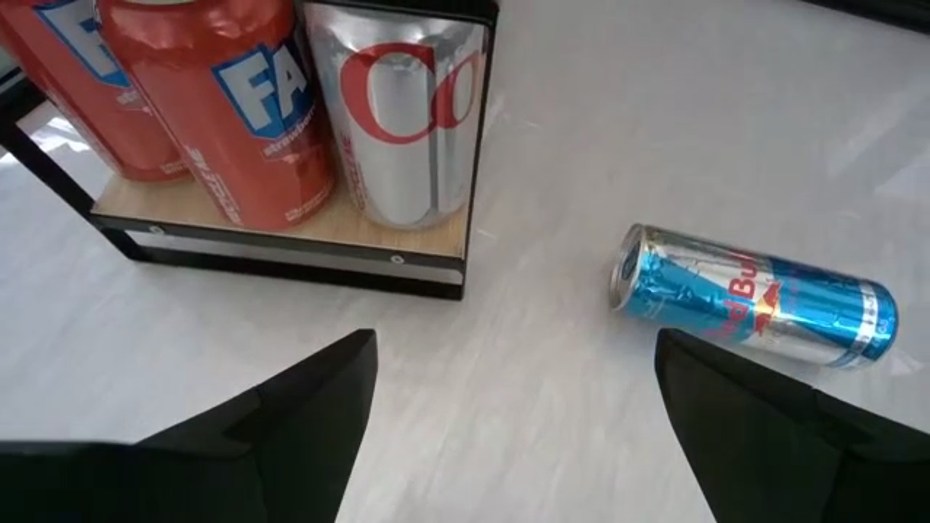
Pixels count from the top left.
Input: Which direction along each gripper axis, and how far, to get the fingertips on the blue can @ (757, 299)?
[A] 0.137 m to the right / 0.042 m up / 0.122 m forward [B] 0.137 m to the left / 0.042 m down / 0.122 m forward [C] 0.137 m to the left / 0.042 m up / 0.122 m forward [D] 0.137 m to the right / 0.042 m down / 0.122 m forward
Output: D
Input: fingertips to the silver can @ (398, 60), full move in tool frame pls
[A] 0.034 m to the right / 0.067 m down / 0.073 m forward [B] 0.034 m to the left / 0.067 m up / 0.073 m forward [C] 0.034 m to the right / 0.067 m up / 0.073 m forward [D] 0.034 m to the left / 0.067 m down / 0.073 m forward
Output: B
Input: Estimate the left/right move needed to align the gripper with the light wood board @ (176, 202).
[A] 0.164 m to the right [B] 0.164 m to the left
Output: B
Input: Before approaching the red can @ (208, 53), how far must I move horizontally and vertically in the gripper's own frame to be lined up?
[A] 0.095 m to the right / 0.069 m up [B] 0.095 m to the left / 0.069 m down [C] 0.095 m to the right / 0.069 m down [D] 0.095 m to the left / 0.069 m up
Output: D
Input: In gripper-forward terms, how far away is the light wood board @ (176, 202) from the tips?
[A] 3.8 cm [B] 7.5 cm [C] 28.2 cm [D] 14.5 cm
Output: D
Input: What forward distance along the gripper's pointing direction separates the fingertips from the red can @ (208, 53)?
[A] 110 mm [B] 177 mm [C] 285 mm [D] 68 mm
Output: D
